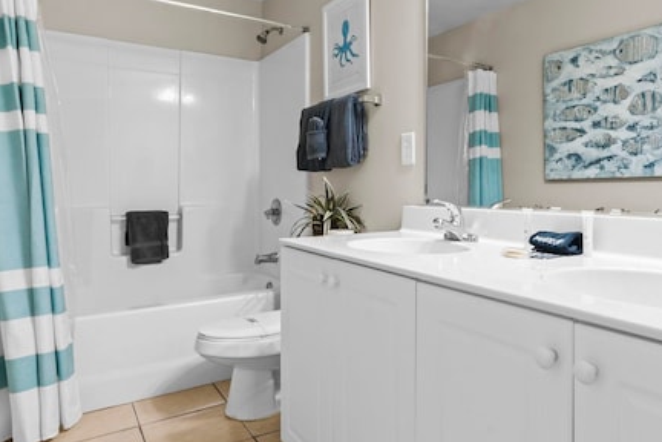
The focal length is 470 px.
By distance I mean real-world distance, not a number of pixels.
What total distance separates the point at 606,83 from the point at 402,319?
85 centimetres

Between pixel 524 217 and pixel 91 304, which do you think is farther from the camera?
pixel 91 304

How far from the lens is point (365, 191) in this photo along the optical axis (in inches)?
88.2

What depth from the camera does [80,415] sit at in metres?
2.20

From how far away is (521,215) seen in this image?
56.4 inches

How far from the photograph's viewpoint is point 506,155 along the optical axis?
5.00 ft

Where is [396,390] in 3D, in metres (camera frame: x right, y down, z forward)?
(0.16, 0.39, 1.10)

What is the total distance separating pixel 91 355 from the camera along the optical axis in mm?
2313

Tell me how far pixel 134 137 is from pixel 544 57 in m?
2.49

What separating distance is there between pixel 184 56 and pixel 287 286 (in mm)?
2149

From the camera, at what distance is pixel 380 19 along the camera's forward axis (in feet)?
6.90

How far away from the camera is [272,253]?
3115mm

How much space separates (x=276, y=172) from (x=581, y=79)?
2167mm

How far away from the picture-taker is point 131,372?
238cm

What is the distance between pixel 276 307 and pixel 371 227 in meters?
0.85

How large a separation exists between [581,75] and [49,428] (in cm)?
230

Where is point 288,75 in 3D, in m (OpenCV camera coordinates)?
(-0.24, -0.89, 2.96)

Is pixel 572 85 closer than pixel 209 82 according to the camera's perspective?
Yes

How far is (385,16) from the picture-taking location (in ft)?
6.80

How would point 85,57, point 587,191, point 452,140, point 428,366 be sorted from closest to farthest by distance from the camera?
point 428,366 < point 587,191 < point 452,140 < point 85,57

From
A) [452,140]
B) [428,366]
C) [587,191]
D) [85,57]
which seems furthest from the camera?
[85,57]

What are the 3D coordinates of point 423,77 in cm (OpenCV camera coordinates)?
(38, -57, 186)
